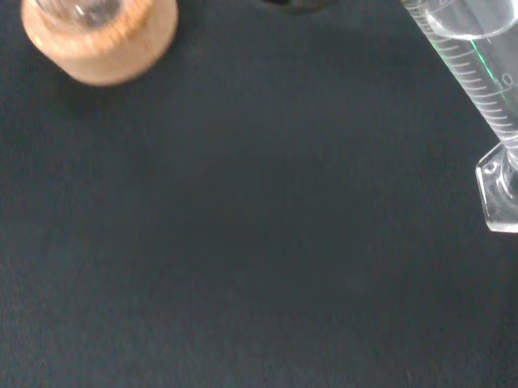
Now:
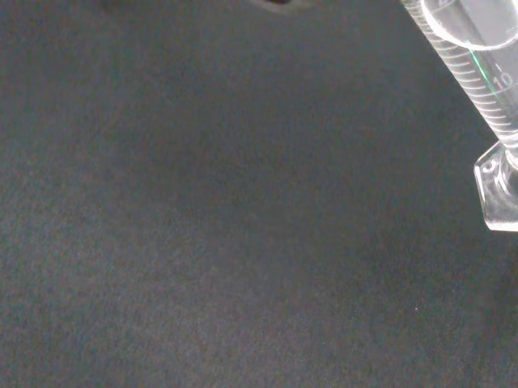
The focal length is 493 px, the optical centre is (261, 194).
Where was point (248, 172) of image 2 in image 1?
[218, 248]
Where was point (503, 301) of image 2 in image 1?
[501, 356]
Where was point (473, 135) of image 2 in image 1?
[439, 184]
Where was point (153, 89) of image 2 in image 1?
[119, 178]
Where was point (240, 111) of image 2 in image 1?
[205, 188]
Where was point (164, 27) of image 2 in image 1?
[127, 119]
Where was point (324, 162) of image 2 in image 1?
[293, 228]
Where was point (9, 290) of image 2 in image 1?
out of view
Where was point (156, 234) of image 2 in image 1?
[128, 324]
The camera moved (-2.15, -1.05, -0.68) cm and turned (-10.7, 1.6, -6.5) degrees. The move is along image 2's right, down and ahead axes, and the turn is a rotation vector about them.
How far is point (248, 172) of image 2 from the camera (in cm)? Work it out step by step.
Match in image 1: (218, 248)
Lens distortion: small
With the camera's turn undone = (218, 248) rotated by (10.7, -1.6, 6.5) degrees = (204, 150)
Disparity in x = 204 - 248 = -44 px
Pixels from centre = 204 - 261 = -57 px
Depth = (focal length * move right - pixels from centre * move ahead) / disparity = (493 * (-2.15) - (-57) * (-0.68)) / (-44) = (-1059.95 - 38.76) / (-44) = -1098.71 / (-44) = 25.0 cm
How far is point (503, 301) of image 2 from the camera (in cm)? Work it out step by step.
Match in image 1: (501, 356)
Lens distortion: small
With the camera's turn undone = (501, 356) rotated by (10.7, -1.6, 6.5) degrees = (460, 281)
Disparity in x = 460 - 503 = -43 px
Pixels from centre = 460 - 261 = 199 px
Depth = (focal length * move right - pixels from centre * move ahead) / disparity = (493 * (-2.15) - 199 * (-0.68)) / (-43) = (-1059.95 - (-135.32)) / (-43) = -924.63 / (-43) = 21.5 cm
